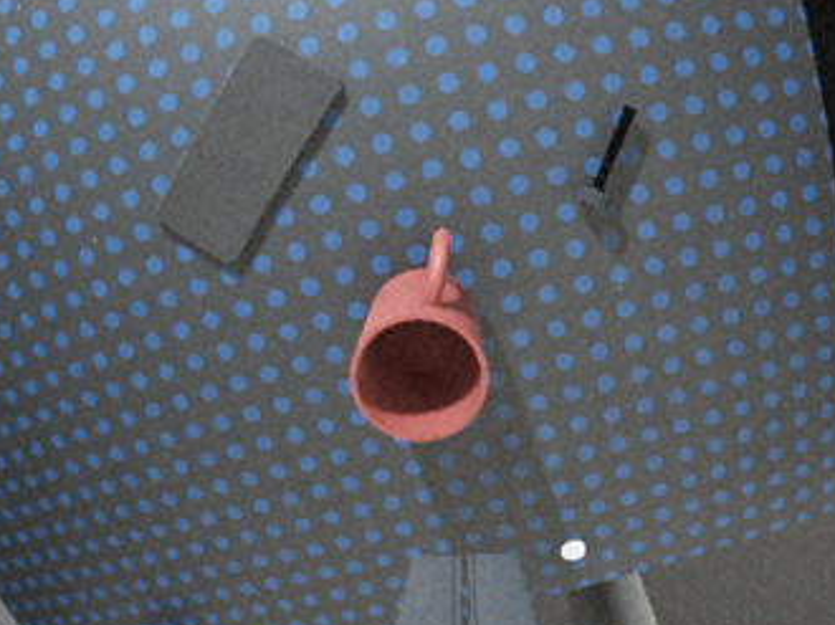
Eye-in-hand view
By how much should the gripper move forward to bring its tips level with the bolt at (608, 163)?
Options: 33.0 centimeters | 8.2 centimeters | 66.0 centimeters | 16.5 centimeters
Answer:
33.0 centimeters
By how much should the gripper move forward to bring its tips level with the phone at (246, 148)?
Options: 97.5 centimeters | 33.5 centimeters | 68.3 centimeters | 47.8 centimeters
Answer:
33.5 centimeters
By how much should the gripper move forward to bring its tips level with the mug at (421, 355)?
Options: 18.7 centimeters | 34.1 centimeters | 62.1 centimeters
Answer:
34.1 centimeters
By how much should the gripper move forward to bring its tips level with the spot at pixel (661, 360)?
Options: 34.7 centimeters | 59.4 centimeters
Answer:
34.7 centimeters
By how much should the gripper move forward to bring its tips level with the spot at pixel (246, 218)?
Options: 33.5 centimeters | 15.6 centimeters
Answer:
33.5 centimeters
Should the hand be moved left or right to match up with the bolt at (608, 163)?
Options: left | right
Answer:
right
